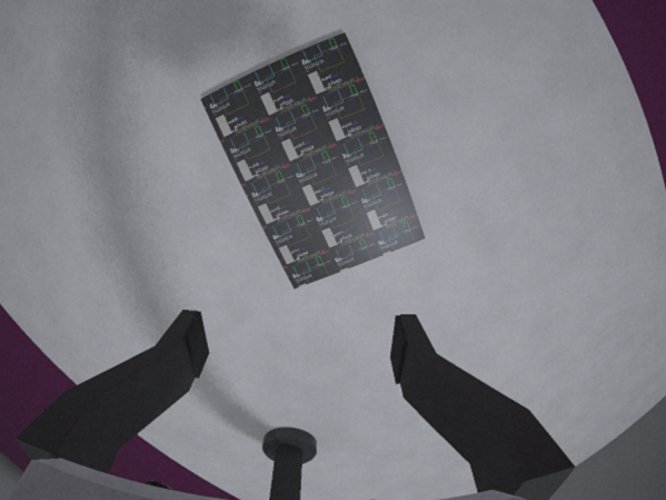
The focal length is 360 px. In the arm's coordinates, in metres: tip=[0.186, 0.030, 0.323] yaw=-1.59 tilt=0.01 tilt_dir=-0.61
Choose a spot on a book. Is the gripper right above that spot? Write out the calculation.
Book: at (316, 162)
Spot straight below the gripper: (315, 179)
Offset right in the picture: about 0.002 m
Offset up in the picture: about 0.018 m
Picture right, in the arm's axes = (cos(yaw), sin(yaw)) = (cos(-1.59), sin(-1.59)) = (-0.019, -1.000)
Picture up, in the arm's axes = (-sin(yaw), cos(yaw)) = (1.000, -0.019)
Move = offset right * picture right + offset up * picture up = 0.002 * (-0.019, -1.000) + 0.018 * (1.000, -0.019) = (0.018, -0.002) m
New position = tip + move = (0.186, 0.030) + (0.018, -0.002) = (0.204, 0.028) m
Distance to move = sqrt(0.018^2 + (-0.002)^2) = 0.018 m
Lined up (within 0.02 m)? 0.018 < 0.02, so yes
